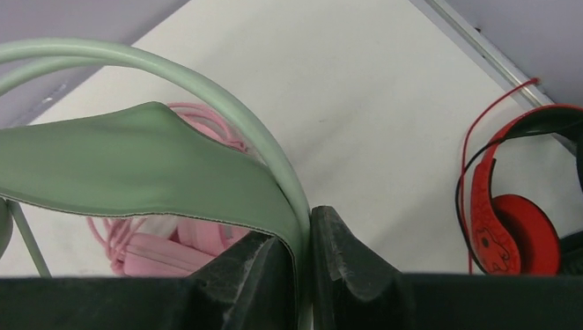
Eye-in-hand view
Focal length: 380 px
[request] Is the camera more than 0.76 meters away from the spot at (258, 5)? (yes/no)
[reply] No
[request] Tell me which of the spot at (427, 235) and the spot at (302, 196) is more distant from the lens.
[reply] The spot at (427, 235)
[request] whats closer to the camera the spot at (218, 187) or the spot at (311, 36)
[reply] The spot at (218, 187)
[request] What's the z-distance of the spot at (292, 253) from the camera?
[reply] 0.109 meters
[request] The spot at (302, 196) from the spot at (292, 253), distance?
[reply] 0.019 meters
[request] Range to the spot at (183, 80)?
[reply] 0.135 meters
